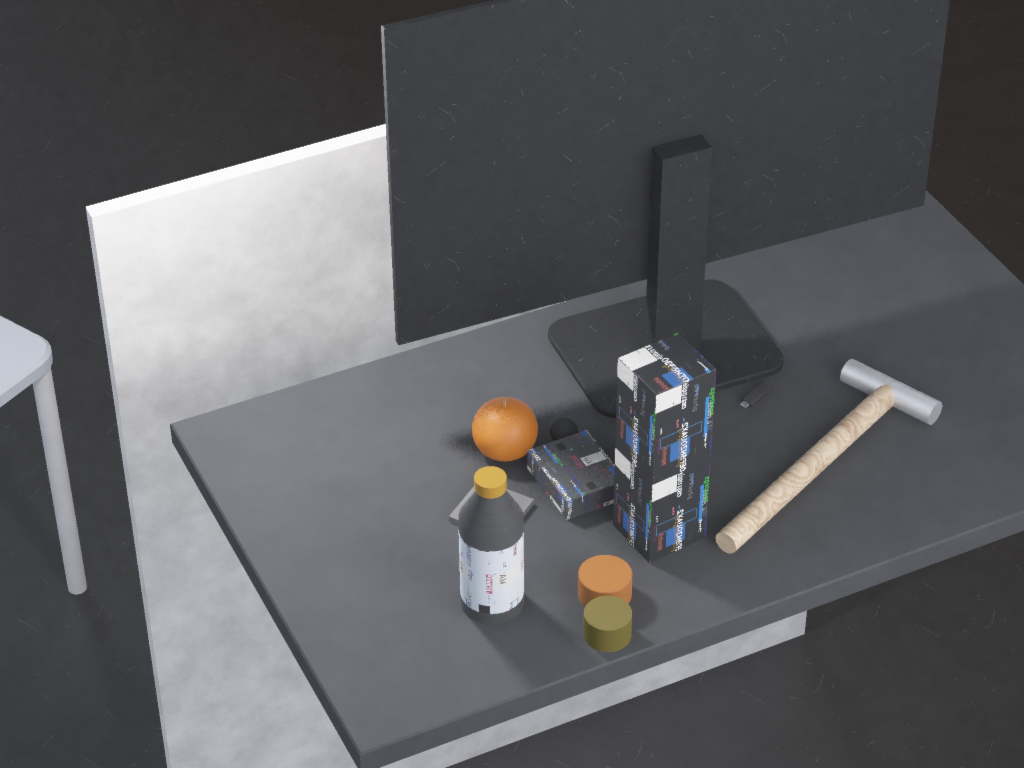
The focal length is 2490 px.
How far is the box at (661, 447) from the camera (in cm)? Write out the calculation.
Physical size ≈ 9.2 cm
Endpoints: (615, 446), (710, 449)
Apparent size = sqrt((710 - 615)^2 + (449 - 446)^2) = 95 px
Depth = focal length * physical size / apparent size = 2490 * 9.2 / 95 = 241.1 cm
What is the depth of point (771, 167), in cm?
258.5
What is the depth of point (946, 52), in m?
4.797
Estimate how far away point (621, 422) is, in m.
2.388
